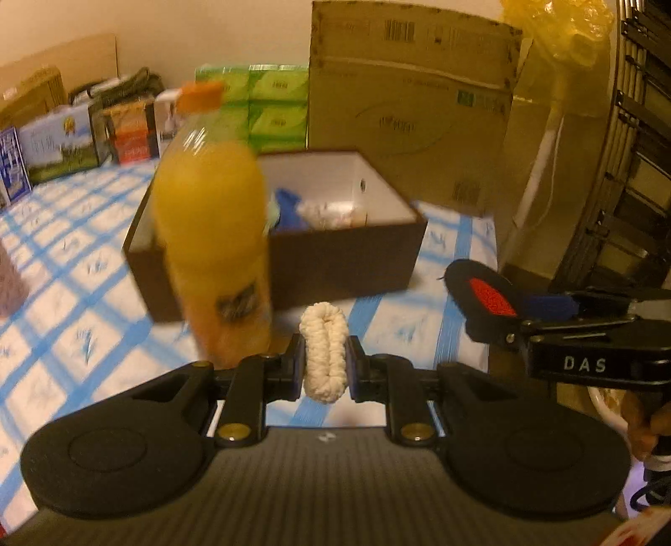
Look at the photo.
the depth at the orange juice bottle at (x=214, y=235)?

~7.9 inches

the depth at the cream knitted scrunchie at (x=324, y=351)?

~5.7 inches

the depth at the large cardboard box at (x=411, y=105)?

~20.3 inches

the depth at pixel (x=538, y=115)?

~26.8 inches

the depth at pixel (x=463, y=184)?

~22.4 inches

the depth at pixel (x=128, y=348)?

~12.4 inches

